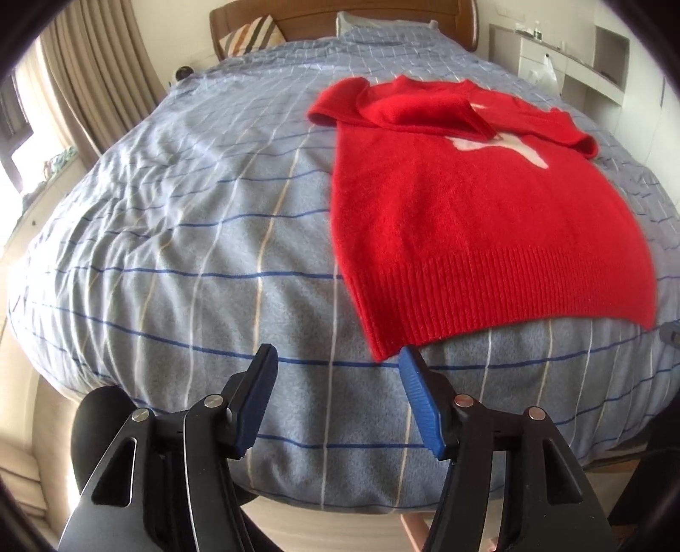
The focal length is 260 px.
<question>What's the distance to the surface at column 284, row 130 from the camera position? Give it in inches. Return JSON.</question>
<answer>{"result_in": 11.0}</answer>
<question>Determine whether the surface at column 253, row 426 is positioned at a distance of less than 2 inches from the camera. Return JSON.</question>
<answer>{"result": false}</answer>
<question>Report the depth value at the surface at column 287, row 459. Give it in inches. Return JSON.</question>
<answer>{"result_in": 5.0}</answer>
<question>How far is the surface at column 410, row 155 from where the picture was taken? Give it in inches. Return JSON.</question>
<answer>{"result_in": 7.8}</answer>
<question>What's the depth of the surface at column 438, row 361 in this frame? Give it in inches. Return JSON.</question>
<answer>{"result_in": 5.2}</answer>
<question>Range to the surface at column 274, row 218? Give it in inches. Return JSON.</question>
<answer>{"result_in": 7.0}</answer>
